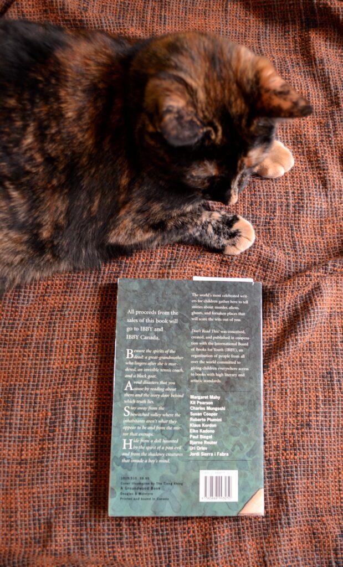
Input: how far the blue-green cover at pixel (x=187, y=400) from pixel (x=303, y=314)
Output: 12cm
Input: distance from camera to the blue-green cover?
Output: 54cm
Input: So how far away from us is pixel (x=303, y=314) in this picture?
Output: 55cm
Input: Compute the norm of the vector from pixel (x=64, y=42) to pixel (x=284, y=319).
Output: 28cm
